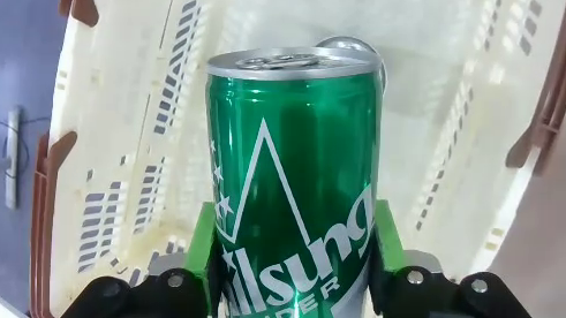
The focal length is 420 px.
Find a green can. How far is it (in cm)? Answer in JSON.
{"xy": [295, 113], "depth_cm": 9.8}
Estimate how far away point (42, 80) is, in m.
1.534
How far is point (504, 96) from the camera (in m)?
0.206
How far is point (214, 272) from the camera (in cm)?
11.2
